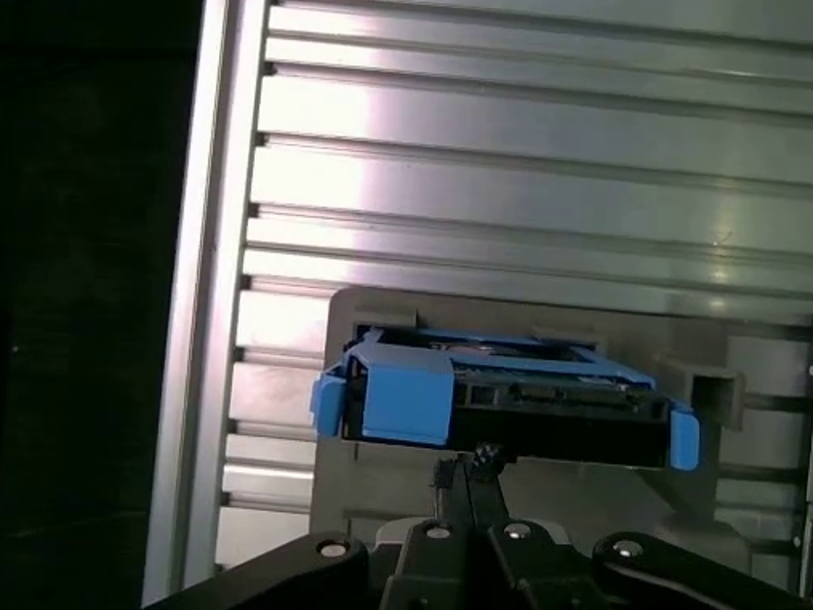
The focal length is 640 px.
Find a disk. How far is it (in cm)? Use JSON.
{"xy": [508, 401], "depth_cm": 19.4}
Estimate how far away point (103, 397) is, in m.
1.146
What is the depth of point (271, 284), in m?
0.349
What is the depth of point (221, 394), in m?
0.345
